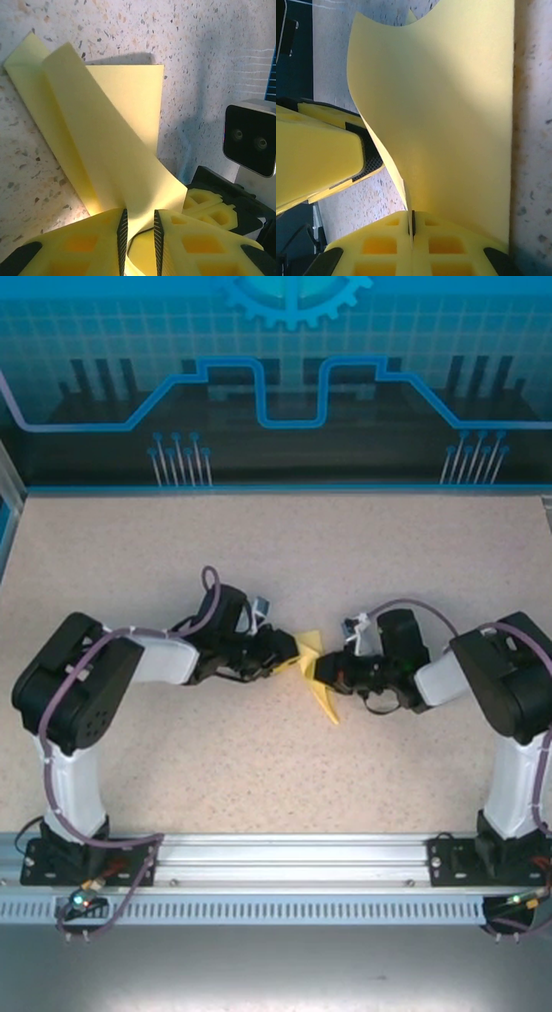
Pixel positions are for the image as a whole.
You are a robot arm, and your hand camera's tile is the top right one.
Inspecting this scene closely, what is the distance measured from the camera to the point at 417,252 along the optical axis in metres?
0.061

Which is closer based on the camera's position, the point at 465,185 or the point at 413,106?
the point at 465,185

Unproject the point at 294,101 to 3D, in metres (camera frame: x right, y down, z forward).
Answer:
(-0.068, -0.021, 0.125)

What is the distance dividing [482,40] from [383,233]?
2.69 inches

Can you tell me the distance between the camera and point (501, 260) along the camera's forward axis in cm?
5.7

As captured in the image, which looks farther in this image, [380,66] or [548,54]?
[380,66]

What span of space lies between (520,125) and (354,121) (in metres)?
0.078

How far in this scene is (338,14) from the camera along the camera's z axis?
27.8 centimetres

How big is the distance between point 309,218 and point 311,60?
1.559 ft

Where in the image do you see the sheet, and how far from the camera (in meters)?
[455,115], 0.081 meters

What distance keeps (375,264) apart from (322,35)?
45.6cm

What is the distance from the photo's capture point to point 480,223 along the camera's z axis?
0.243 feet

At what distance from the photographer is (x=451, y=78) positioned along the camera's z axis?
8.2 cm

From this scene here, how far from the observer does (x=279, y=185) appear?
0.248 feet

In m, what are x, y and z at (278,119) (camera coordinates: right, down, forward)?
(-0.047, -0.006, 0.076)

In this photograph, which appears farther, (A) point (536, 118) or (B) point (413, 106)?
(B) point (413, 106)

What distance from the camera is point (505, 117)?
6.6 cm

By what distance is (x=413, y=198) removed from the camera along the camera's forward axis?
0.101 m
